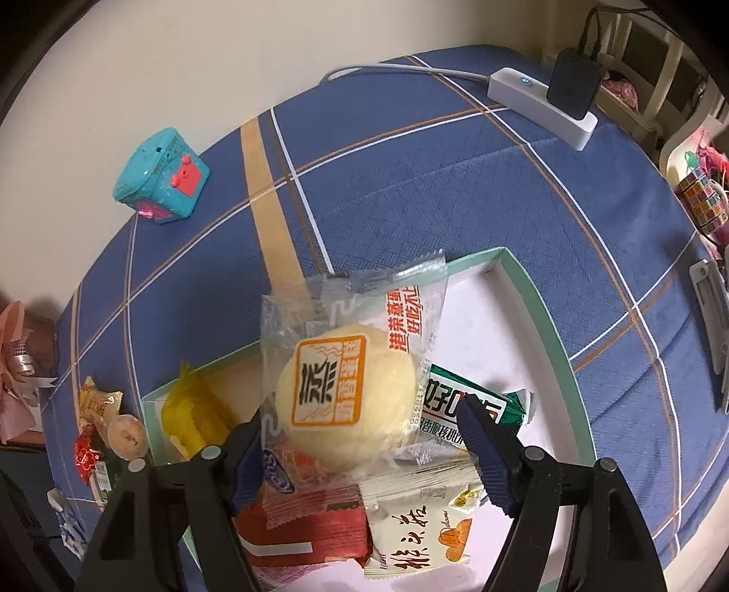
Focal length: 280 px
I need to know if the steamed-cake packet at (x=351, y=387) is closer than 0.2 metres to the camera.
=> yes
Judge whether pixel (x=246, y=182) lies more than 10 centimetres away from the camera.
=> yes
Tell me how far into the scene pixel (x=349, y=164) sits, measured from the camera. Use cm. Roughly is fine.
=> 21 centimetres
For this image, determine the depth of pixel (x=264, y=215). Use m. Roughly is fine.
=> 0.21 metres
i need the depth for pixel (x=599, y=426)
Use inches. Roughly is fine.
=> 5 inches
